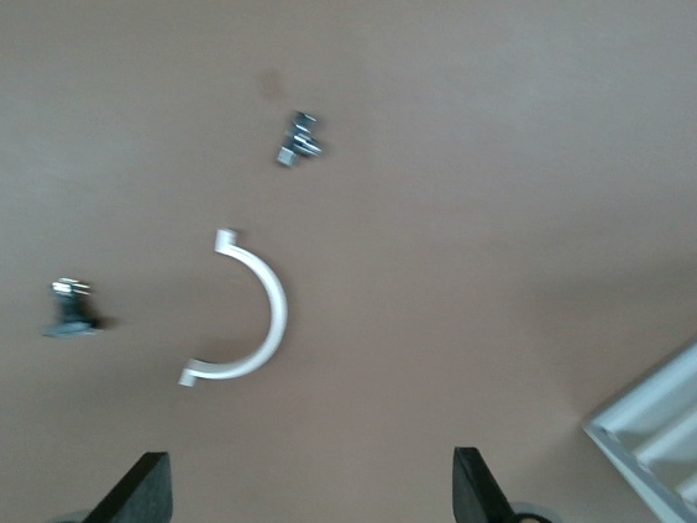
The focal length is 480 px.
Prompt: So how far away from us is the cabinet seen at 688,409 in this picture in meters?
Response: Approximately 0.557 m

Prompt: Estimate how far from the lens the point at 649,24 is. In meters, please.
Response: Approximately 0.526 m

Prompt: What distance separates the point at 366,90 from the camera in meters?
Response: Approximately 0.530 m

Prompt: What's the depth to the point at 447,252 in meters?
Response: Approximately 0.565 m

Prompt: Who is nearer to the camera, the point at 648,477 or the point at 586,453?
Response: The point at 648,477

Prompt: Estimate depth: the point at 210,315. In meters, please.
Response: Approximately 0.570 m

Prompt: Estimate, in the real 3D scene, the distance from the cabinet seen at 688,409 to the point at 447,252. In meters, please.
Response: Approximately 0.340 m

